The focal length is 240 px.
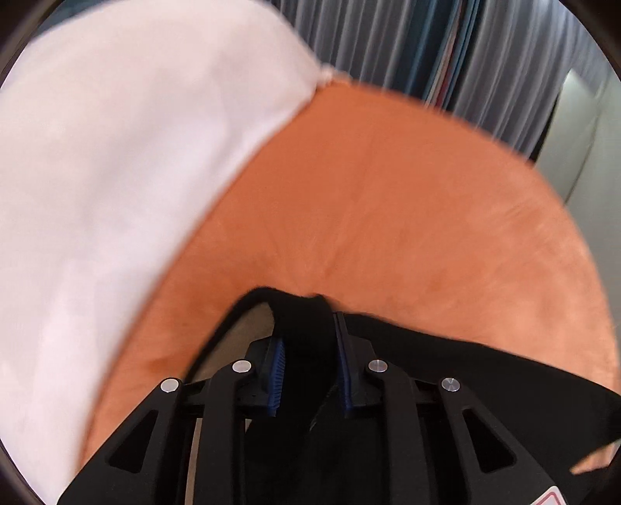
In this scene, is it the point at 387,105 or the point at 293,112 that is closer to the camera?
the point at 293,112

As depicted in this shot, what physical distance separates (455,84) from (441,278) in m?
1.499

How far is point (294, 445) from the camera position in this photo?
125 millimetres

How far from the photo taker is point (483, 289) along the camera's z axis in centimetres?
25.3

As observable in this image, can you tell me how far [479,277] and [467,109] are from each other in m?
1.474

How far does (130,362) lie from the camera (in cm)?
15.3

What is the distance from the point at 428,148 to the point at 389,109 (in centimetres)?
30.3

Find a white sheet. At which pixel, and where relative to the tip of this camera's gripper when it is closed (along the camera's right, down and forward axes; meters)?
(116,175), offset (-0.212, -0.127, 0.052)

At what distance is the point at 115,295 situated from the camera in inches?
6.66

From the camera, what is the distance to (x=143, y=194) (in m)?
0.210

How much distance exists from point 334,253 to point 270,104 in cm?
34.5

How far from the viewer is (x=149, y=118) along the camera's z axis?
0.200m

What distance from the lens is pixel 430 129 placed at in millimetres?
634

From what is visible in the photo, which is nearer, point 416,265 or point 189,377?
point 189,377

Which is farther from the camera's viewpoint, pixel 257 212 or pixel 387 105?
pixel 387 105

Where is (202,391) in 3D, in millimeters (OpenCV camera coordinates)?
(-38, 45, 67)

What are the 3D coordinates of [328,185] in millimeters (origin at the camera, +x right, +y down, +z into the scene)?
(23, -107, 331)

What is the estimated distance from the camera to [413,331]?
19.7 centimetres
